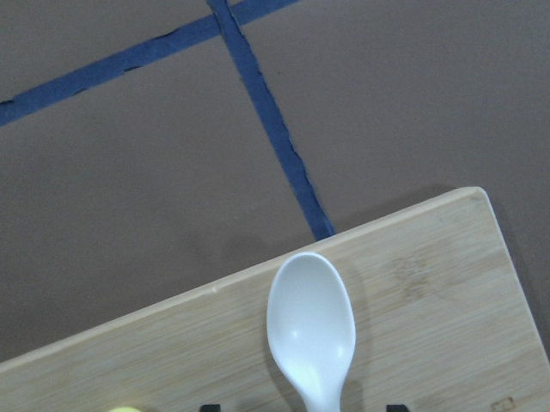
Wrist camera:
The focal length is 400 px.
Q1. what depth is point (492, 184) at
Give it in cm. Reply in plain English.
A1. Along the camera's viewing axis, point (492, 184) is 18 centimeters out.

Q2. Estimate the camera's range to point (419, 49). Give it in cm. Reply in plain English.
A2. From the look of it, point (419, 49) is 18 centimeters from the camera.

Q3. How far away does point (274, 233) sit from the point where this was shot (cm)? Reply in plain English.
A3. Seen from the camera, point (274, 233) lies at a depth of 18 centimeters.

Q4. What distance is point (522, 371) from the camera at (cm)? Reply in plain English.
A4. Point (522, 371) appears at a camera distance of 16 centimeters.

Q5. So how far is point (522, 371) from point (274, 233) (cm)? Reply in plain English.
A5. The direct distance between point (522, 371) and point (274, 233) works out to 11 centimeters.

